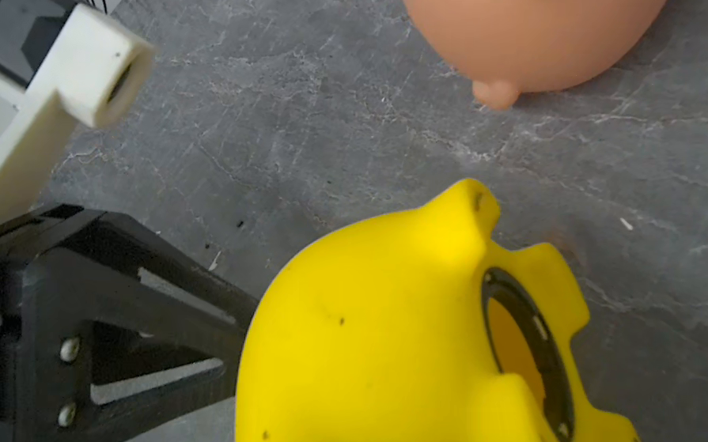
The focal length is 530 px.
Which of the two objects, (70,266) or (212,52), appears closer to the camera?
(70,266)

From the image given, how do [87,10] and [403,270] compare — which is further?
[87,10]

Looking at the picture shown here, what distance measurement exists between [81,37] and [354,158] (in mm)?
145

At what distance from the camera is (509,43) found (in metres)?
0.185

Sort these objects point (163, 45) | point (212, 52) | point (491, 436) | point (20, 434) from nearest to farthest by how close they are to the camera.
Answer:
1. point (491, 436)
2. point (20, 434)
3. point (212, 52)
4. point (163, 45)

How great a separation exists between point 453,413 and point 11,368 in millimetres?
133

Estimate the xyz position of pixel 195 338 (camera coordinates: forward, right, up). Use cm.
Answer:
(17.7, -5.3, -3.7)

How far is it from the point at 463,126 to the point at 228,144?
0.157 metres

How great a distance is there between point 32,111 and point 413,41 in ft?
0.637

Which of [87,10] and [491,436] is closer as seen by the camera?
[491,436]

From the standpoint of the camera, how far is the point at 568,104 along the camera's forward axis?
0.755ft

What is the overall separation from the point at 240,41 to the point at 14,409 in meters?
0.278

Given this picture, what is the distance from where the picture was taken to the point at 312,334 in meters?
0.125

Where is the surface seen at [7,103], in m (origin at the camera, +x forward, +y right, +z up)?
(0.176, -0.116, 0.037)

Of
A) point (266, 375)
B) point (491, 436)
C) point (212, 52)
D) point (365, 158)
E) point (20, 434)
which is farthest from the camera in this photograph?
point (212, 52)

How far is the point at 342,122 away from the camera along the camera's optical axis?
11.59 inches

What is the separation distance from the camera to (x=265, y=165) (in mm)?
311

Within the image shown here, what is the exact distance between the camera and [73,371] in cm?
16.7

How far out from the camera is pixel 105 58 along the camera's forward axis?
0.166 m

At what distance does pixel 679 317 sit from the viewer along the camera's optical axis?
17.8 centimetres

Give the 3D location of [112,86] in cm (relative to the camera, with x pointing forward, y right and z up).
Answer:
(16.8, -7.7, 4.0)

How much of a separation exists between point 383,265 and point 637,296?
110 millimetres

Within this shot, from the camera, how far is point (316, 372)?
0.120 metres
